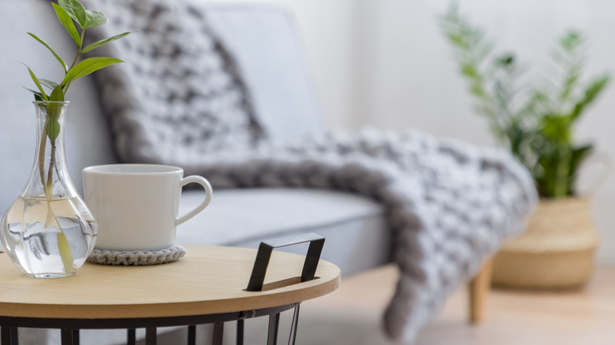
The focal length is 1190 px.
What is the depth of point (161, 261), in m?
1.09
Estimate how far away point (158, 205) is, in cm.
109.7
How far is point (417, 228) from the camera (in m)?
1.61
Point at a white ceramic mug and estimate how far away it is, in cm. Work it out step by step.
Pixel: (138, 203)
Endpoints: (87, 206), (210, 200)
Apparent span = √((210 - 87)² + (206 - 200)²) = 123 px
Physical span ≈ 11.4 cm
Distance = focal length × physical span / apparent span = 1190 × 11.4 / 123 = 110.3 cm
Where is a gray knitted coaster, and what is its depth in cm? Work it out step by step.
Pixel: (137, 257)
Endpoints: (87, 258), (185, 254)
Apparent span = √((185 - 87)² + (258 - 254)²) = 98 px
Physical span ≈ 9.0 cm
Distance = focal length × physical span / apparent span = 1190 × 9.0 / 98 = 109.3 cm
